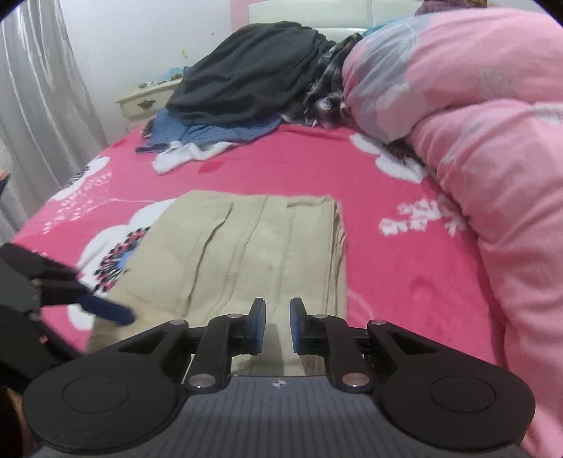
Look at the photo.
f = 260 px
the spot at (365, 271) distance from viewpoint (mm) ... 241
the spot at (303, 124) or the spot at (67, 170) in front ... spot at (303, 124)
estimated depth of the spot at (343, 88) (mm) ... 456
